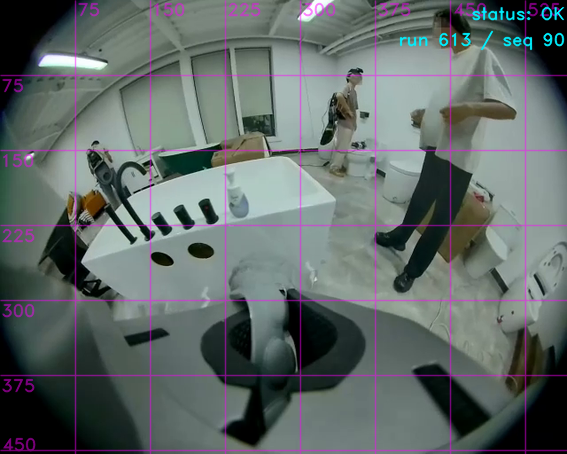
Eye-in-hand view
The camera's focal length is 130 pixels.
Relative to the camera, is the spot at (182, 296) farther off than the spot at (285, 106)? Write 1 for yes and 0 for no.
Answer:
0
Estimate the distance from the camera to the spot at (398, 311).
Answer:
62.5 cm.
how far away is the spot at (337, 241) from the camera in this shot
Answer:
108.5 cm.
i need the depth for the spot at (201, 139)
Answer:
239.5 cm.
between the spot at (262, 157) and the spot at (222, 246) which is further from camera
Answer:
The spot at (262, 157).
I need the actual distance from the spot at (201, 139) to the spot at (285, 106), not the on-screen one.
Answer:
201.1 cm.
